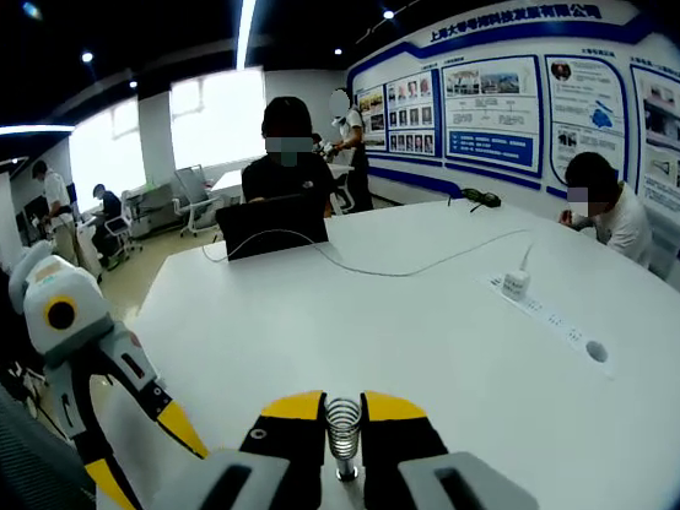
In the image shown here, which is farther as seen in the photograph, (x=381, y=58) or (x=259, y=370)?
(x=381, y=58)

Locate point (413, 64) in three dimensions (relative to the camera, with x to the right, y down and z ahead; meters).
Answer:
(0.876, -2.372, 2.457)

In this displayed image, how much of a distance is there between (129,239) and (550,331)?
497.6 centimetres

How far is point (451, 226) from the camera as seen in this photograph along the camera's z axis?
63.2 cm

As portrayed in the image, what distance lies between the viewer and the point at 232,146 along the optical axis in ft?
12.91

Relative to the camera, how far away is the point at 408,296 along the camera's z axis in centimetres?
36.3

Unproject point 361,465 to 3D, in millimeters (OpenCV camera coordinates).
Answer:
(16, 162, 151)

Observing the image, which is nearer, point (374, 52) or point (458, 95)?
point (458, 95)

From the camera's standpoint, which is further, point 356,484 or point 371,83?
point 371,83

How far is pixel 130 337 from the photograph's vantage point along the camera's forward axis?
14.9 cm

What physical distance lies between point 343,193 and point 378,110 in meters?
2.15

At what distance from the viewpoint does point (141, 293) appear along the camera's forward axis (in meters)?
1.96

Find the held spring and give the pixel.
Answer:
(340, 427)

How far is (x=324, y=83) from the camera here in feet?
13.36

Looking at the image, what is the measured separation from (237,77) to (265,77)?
0.51m

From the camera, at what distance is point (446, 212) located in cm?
74.5

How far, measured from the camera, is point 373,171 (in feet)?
13.51

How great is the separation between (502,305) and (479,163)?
2337 millimetres
